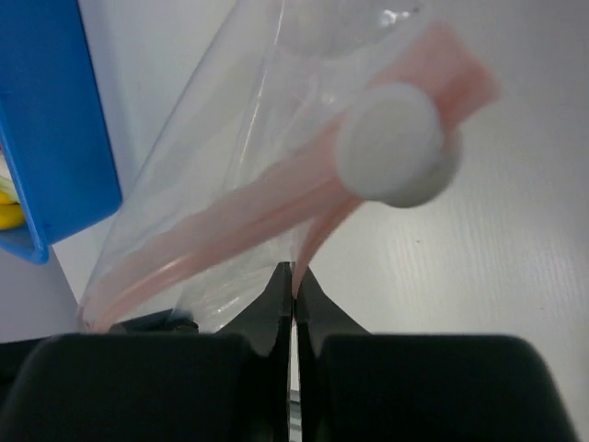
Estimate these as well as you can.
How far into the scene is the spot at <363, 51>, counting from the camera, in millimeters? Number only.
260
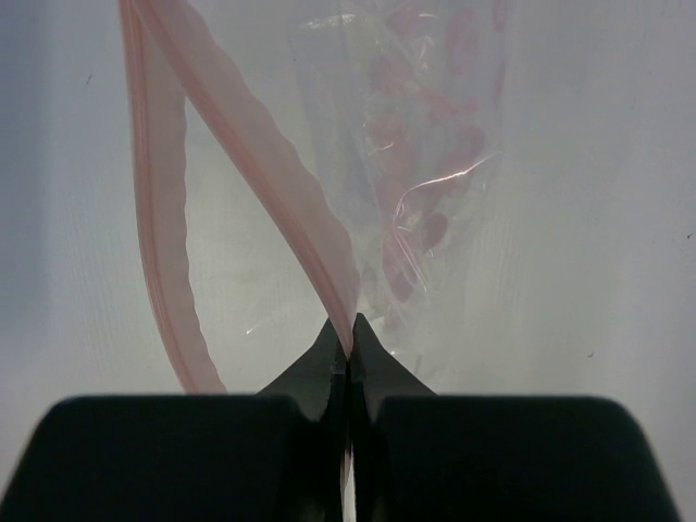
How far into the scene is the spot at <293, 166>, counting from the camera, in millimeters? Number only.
307
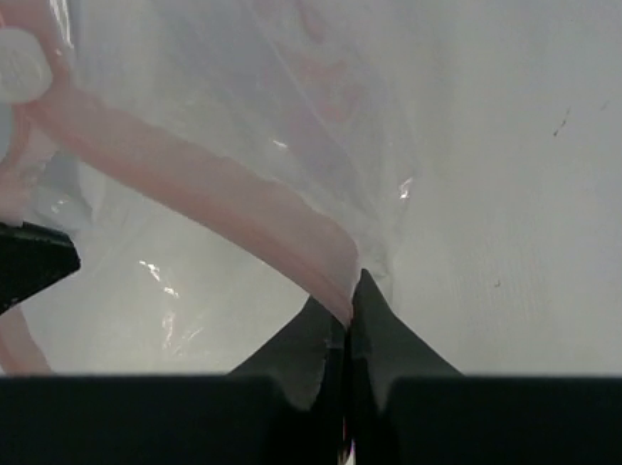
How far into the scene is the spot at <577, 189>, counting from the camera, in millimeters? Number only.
410
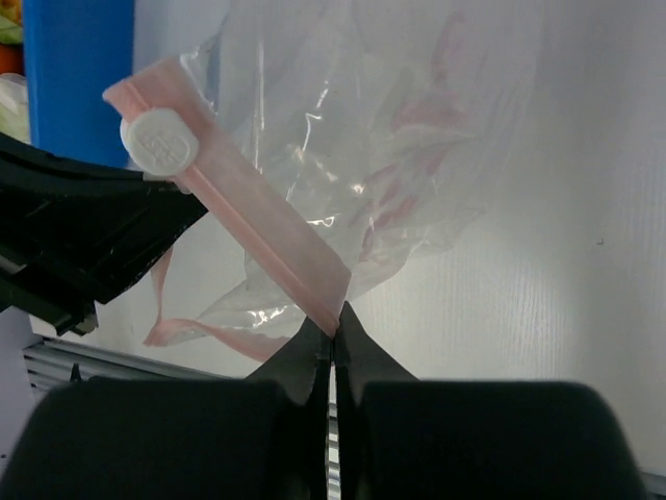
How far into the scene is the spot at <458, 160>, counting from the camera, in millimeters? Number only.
338
